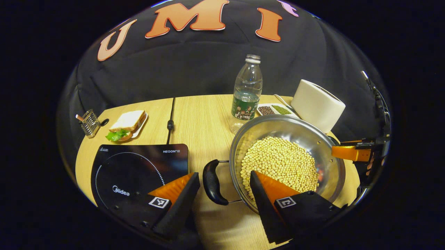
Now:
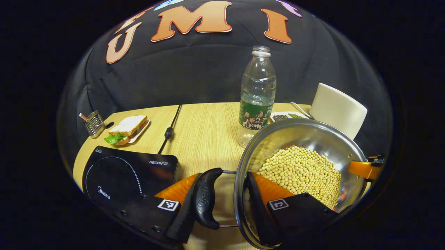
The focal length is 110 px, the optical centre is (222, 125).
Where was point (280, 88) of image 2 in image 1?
[265, 81]
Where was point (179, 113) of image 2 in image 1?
[174, 106]
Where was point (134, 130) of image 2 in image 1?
[136, 125]
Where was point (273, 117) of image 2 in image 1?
[258, 108]
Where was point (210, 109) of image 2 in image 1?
[203, 102]
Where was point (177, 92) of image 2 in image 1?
[169, 87]
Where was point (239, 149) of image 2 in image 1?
[231, 136]
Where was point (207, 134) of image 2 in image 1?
[204, 124]
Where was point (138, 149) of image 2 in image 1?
[142, 142]
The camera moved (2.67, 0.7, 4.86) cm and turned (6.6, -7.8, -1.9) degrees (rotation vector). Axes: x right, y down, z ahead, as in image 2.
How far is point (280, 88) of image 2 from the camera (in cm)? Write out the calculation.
In image 1: (265, 81)
Lens distortion: too large to triangulate
Estimated depth ≈ 41.8 cm
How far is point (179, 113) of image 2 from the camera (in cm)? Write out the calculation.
In image 1: (174, 106)
Lens distortion: too large to triangulate
Estimated depth ≈ 36.7 cm
